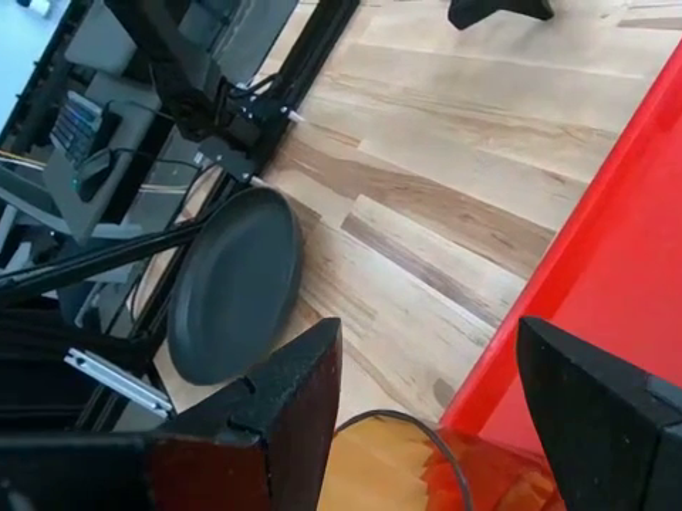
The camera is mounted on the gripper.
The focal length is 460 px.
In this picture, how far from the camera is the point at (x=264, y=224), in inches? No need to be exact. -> 25in
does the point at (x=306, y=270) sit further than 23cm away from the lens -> Yes
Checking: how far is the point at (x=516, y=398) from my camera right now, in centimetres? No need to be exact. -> 32cm
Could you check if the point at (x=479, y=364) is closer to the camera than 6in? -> No
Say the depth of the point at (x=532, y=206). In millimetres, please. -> 366mm
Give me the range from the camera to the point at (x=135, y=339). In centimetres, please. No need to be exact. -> 73cm
